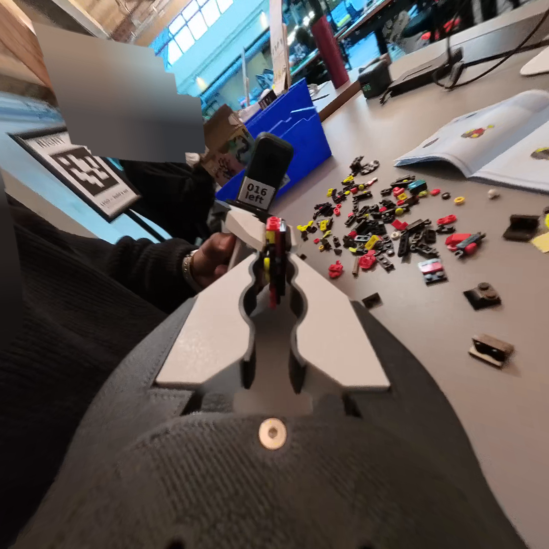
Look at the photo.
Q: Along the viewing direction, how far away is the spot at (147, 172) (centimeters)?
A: 98.5
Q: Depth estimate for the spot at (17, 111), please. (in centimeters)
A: 349.7
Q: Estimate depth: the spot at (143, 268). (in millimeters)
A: 351
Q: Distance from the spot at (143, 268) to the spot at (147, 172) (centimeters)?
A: 83.8
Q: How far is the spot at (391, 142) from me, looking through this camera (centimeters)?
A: 40.1
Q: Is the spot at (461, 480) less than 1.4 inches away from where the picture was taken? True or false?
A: false
